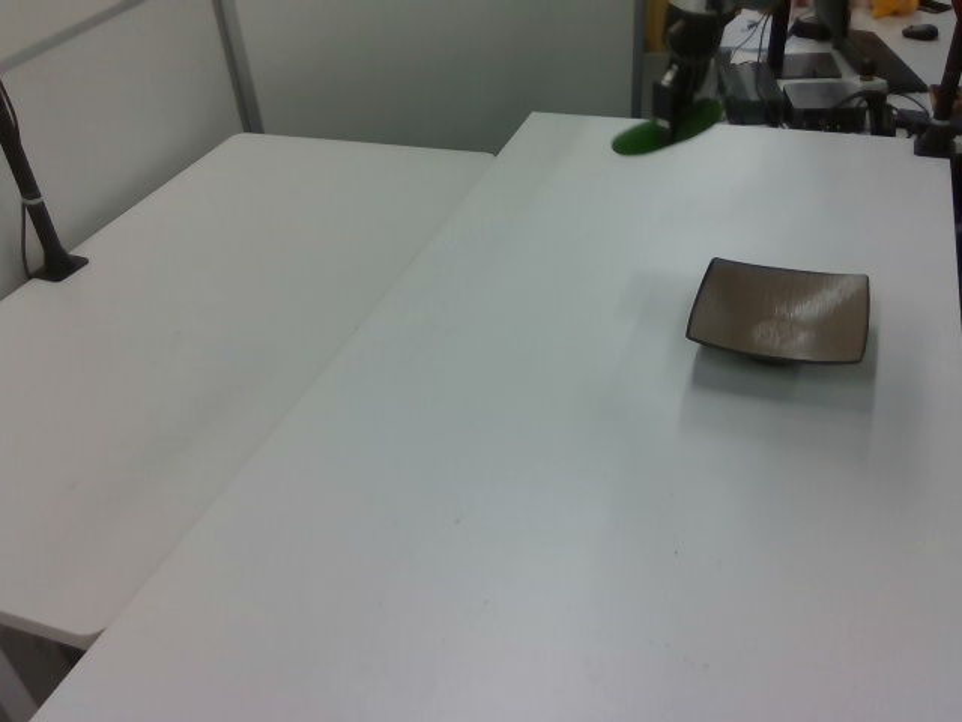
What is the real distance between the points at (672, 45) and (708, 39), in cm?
4.3
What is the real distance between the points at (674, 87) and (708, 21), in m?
0.08
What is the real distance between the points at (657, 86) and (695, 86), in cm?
8.8
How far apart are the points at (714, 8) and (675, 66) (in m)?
0.09
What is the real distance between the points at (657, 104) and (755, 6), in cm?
21.2
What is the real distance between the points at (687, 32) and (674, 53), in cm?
3.2
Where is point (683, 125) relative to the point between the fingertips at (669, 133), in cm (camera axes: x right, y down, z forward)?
1.9, -1.1, 0.5
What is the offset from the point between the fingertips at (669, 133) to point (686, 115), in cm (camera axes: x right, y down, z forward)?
2.1, -2.3, -0.7
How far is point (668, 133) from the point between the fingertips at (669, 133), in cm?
3.4
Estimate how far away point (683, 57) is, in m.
1.13
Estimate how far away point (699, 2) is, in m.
1.07
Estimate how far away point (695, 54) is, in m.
1.12
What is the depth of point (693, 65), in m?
1.16
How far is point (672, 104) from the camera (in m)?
1.15
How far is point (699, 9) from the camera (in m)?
1.08
